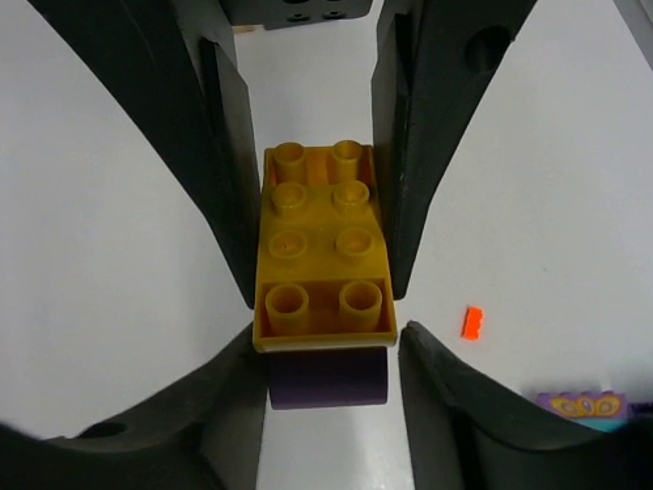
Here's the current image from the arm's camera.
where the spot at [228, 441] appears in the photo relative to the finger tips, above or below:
below
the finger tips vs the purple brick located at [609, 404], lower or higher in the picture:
higher
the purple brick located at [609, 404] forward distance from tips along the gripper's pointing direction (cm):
7.4
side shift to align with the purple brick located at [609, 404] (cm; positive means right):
18.8
